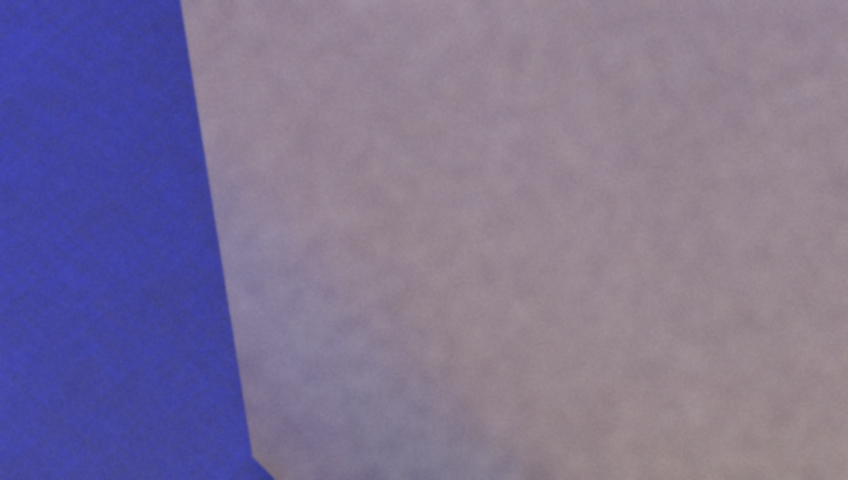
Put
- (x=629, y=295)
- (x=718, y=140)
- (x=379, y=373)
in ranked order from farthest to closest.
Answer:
(x=379, y=373)
(x=629, y=295)
(x=718, y=140)

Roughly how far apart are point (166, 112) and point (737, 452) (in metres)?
0.24

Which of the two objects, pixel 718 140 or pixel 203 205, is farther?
pixel 203 205

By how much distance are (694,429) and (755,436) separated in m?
0.01

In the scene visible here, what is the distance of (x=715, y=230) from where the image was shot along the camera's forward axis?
235mm

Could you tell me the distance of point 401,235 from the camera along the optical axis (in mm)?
303

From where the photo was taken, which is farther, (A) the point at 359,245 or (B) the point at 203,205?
(B) the point at 203,205

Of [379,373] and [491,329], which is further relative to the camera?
[379,373]

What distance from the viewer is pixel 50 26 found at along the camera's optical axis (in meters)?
0.49

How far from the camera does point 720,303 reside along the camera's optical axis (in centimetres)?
24.4

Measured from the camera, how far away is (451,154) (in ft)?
0.91

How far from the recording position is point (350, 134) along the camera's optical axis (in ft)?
0.97

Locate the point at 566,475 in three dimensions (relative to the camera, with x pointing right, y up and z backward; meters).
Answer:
(0.021, -0.034, -0.307)

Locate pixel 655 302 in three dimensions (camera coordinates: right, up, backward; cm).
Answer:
(2.8, -0.8, -25.6)

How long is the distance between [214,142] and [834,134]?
152 millimetres

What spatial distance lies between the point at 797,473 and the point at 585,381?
0.04m

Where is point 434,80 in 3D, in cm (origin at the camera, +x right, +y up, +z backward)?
(0.1, 2.0, -26.8)

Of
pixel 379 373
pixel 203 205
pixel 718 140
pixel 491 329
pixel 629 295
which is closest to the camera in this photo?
pixel 718 140

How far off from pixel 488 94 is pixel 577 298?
0.03 meters

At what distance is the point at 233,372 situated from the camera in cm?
43.6

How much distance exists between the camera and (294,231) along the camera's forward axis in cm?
33.5

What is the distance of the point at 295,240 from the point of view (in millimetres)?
337

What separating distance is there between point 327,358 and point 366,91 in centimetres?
8.3
